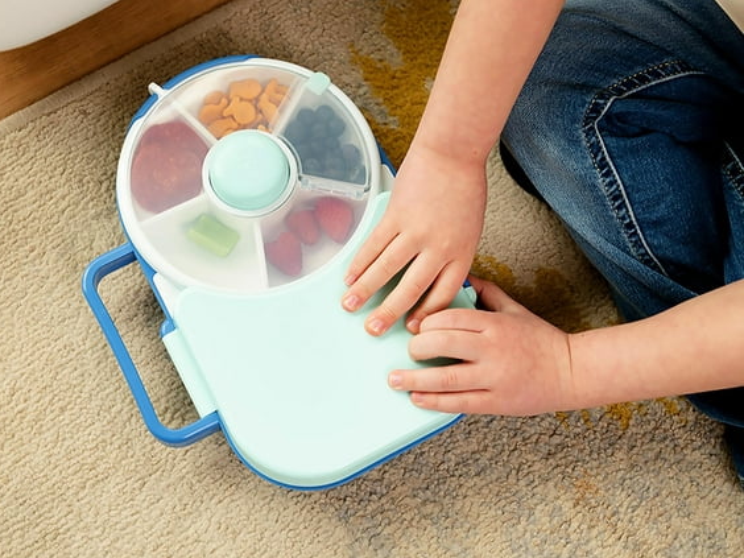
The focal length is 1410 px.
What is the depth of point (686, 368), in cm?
79.9
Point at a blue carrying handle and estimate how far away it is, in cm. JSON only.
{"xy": [127, 360], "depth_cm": 89.1}
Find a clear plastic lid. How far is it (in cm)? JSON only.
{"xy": [244, 174], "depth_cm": 88.1}
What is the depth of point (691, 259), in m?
0.875
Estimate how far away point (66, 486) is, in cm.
92.8
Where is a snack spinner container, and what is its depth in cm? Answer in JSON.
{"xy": [261, 269], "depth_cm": 88.4}
